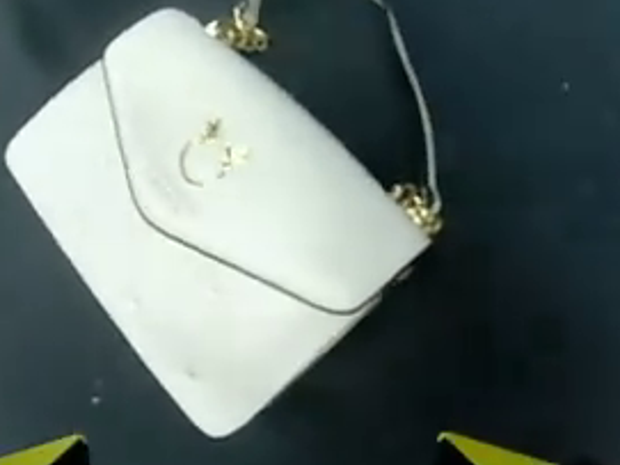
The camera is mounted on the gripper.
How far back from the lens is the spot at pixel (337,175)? ~209 mm.
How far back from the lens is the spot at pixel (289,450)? ~245 mm.
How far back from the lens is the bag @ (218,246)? ~211 mm.
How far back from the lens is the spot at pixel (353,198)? ~206 mm.
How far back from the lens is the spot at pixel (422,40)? ~270 mm.
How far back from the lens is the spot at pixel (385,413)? ~241 mm.
